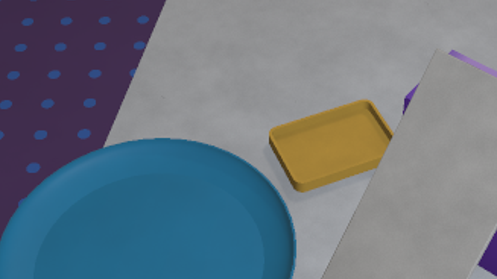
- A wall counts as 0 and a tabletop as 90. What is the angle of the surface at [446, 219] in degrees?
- 43 deg
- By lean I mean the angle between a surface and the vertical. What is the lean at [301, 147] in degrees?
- 90 deg
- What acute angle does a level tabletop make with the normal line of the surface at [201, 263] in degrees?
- 90 deg
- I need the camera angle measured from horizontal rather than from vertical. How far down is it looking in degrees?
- 48 deg
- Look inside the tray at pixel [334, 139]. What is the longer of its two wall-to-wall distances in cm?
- 7.9cm
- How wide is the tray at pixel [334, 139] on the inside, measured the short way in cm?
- 5.3cm
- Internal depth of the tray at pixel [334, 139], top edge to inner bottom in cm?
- 0.8cm
